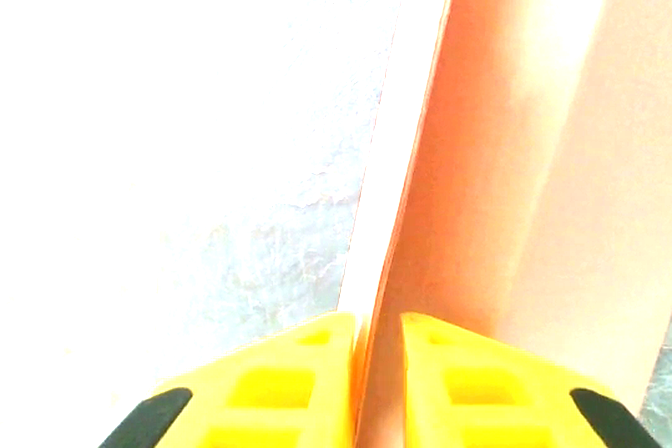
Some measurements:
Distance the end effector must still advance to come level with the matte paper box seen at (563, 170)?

0.8 centimetres.

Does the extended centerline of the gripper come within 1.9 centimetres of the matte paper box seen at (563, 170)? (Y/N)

N.

